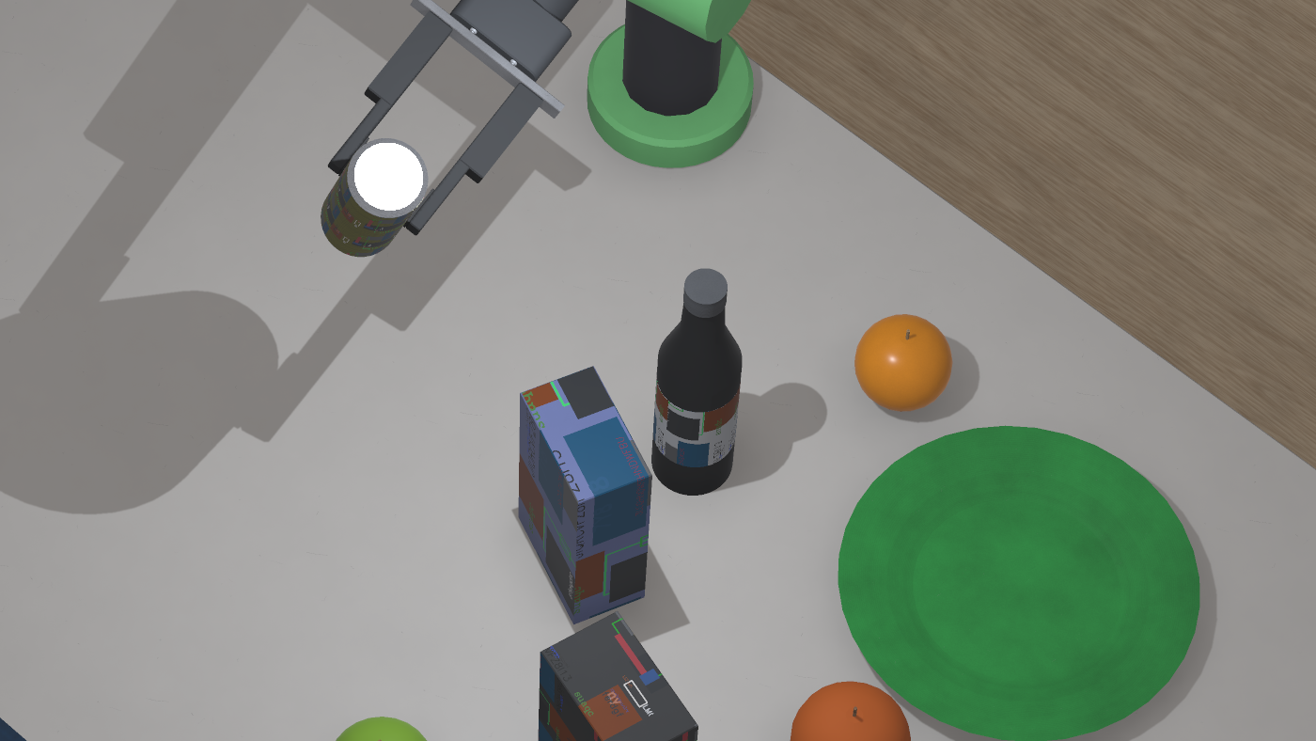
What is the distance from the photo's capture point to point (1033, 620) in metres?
3.041

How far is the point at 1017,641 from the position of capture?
3031 mm

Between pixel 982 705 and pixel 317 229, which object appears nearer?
pixel 982 705

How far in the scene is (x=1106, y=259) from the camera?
4.107 meters

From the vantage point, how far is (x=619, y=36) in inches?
128.86

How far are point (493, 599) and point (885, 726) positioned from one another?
1.027ft

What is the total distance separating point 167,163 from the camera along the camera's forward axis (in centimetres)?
323.6

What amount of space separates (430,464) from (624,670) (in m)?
0.349

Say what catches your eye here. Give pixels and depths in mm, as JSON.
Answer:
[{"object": "box", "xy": [584, 494], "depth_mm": 2891}, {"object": "bottle", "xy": [697, 392], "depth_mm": 2975}]

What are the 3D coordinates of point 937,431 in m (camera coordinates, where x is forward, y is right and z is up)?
(3.130, 0.207, -0.045)

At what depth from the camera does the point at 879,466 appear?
311.1 centimetres

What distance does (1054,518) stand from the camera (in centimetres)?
308.8

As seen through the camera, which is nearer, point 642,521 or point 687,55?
point 642,521

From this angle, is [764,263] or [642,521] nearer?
[642,521]

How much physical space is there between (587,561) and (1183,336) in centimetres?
124.3

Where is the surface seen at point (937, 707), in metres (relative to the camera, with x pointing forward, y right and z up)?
(2.987, 0.198, -0.238)

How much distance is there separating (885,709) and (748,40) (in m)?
1.431

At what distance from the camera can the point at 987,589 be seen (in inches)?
120.23
